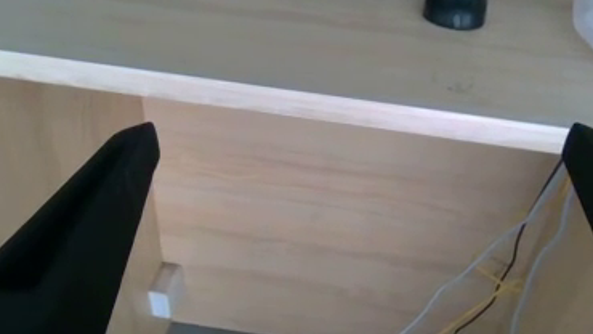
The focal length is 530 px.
Are the camera and pixel (23, 127) separated by more than 50 inches? Reply YES or NO.
NO

Does the camera see pixel (553, 55) at a greater distance than pixel (31, 267)? Reply YES or NO.
YES

Next, the distance between pixel (23, 127) and pixel (393, 93). (in inches)
roughly 17.9 inches

How much further from the lens than pixel (393, 93) is pixel (241, 248) in inches?
roughly 29.2 inches

What's the depth to pixel (436, 241) in inches?
roughly 38.0 inches

How far apart, point to point, are pixel (31, 267) and pixel (553, 55) in inches?
roughly 15.1 inches

